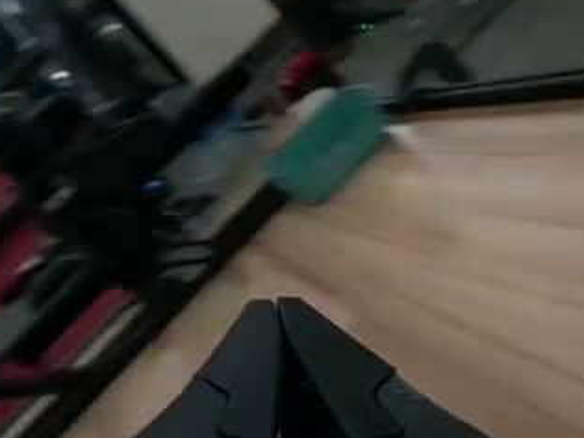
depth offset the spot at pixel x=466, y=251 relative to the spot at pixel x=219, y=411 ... 15.9in
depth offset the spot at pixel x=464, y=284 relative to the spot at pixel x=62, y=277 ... -23.3in
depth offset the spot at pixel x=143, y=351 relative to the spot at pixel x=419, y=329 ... 11.8in
